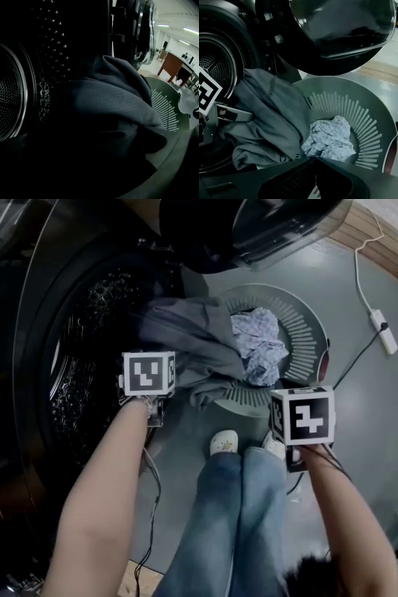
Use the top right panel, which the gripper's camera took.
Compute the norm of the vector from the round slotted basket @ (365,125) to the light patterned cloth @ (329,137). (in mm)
~172 mm.
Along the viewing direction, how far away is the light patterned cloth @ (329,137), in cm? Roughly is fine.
~36 cm.
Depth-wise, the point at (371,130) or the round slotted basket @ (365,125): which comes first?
The point at (371,130).
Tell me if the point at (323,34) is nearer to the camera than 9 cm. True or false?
False.
